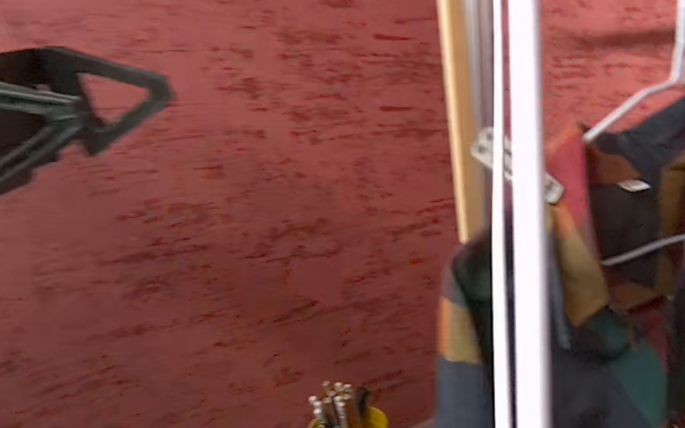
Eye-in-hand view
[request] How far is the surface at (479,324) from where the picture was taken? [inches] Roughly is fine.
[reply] 13
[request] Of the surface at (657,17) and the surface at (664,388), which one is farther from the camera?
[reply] surface at (657,17)
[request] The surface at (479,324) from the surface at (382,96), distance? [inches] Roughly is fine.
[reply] 23
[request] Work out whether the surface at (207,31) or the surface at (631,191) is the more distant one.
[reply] surface at (207,31)
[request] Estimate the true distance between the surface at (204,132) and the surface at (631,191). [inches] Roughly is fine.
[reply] 21
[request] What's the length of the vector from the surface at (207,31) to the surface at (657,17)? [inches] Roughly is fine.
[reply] 20
